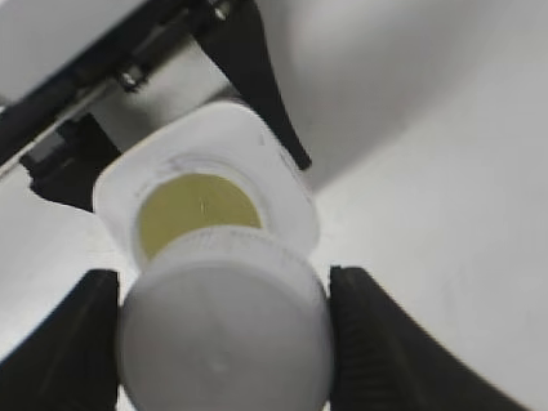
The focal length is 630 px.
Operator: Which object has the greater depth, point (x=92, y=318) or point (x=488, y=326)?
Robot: point (x=488, y=326)
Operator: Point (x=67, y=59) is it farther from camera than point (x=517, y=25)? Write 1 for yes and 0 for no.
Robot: 0
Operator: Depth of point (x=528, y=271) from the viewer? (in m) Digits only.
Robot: 0.28
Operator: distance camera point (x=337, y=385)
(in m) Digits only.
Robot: 0.11
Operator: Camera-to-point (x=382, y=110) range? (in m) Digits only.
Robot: 0.27
